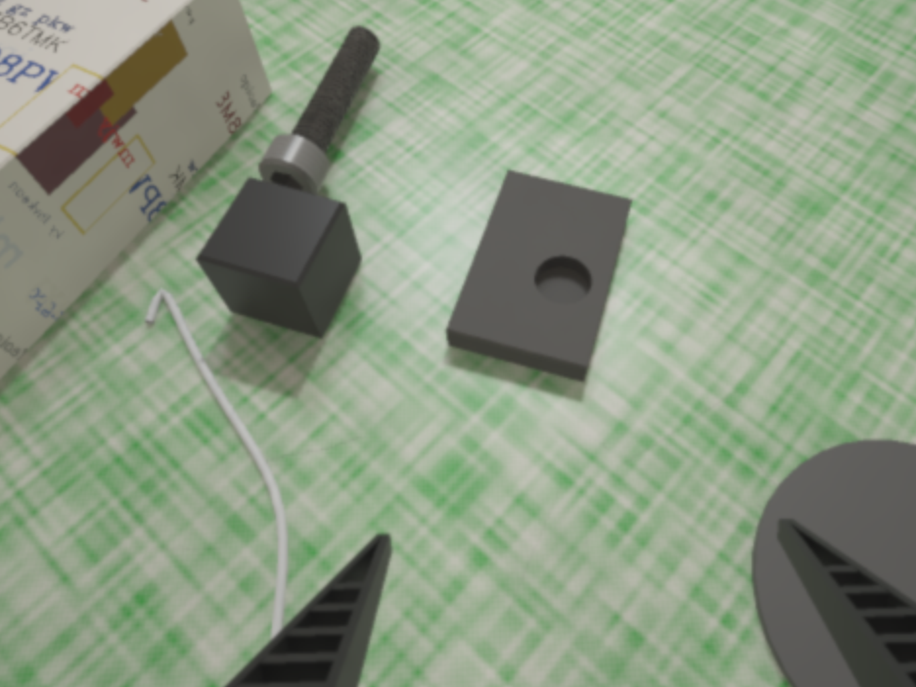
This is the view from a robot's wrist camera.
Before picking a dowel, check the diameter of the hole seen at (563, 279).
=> around 22 millimetres
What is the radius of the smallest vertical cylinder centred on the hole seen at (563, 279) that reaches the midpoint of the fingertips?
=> around 111 millimetres
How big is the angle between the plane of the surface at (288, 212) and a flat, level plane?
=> around 0 deg
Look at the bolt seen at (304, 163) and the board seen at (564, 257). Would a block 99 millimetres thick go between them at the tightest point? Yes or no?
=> no
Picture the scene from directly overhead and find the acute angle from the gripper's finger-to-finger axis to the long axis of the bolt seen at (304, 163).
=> around 74 deg
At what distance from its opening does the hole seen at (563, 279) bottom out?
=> around 8 millimetres
